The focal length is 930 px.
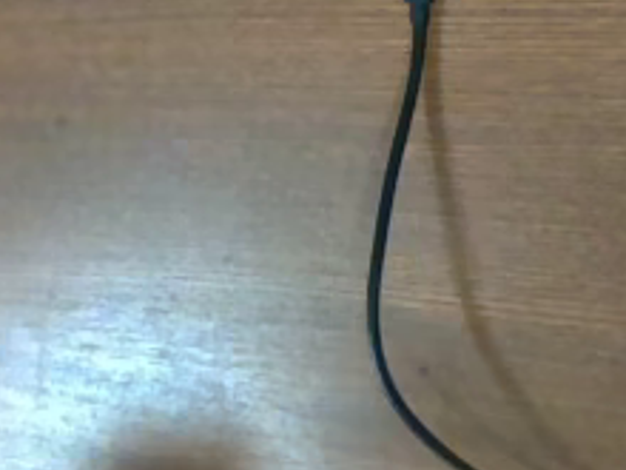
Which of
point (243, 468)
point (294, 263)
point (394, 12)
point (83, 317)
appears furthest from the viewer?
point (83, 317)

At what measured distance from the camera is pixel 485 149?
0.312 meters

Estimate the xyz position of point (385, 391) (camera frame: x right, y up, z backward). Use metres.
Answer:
(0.028, -0.059, -0.351)

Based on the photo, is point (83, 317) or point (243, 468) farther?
point (83, 317)

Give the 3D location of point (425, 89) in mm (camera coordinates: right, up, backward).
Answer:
(40, 50, -320)

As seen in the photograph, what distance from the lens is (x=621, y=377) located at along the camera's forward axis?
0.299m

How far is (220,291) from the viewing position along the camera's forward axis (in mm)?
384

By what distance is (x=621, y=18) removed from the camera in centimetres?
27.9

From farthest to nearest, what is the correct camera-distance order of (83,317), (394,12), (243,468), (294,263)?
(83,317) → (243,468) → (294,263) → (394,12)

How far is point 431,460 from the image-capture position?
1.133ft

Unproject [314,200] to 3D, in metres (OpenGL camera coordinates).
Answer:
(0.002, 0.013, -0.352)

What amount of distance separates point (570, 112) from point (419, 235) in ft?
0.234

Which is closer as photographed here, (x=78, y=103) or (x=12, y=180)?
(x=78, y=103)

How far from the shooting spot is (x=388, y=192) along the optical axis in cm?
33.3

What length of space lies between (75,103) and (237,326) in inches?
4.51

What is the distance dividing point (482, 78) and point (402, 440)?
0.139 m

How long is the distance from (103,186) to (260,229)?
0.078 metres

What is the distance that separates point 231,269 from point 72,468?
138 mm

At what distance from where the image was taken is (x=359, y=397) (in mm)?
357

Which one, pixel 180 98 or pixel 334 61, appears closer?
pixel 334 61

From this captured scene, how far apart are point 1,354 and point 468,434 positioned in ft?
0.761

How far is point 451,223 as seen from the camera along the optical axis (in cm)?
32.4

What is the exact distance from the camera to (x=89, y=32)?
396 mm
